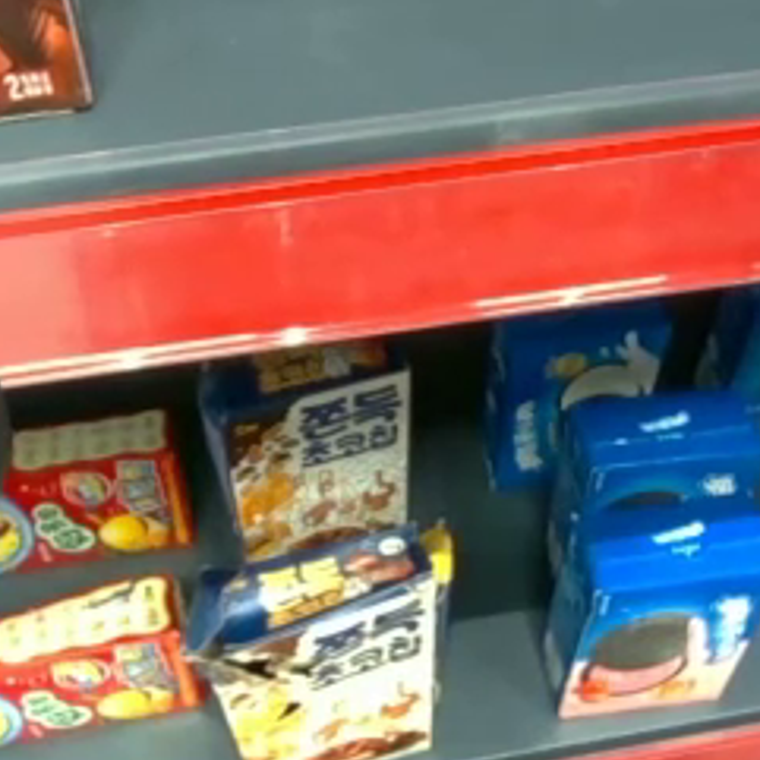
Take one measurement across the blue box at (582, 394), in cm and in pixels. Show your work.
Real span ≈ 9.6 cm
Endpoints: (487, 407), (653, 385)
Span in pixels = √((653 - 487)² + (407 - 385)²) = 167 px
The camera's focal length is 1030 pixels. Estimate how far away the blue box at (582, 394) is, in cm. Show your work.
Depth = focal length × real span / span in pixels = 1030 × 9.6 / 167 = 59.2 cm
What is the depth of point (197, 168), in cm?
23.1
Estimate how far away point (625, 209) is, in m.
0.24
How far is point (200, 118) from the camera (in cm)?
24.0
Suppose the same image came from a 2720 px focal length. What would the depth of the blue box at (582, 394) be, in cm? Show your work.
Depth = focal length × real span / span in pixels = 2720 × 9.6 / 167 = 156.4 cm
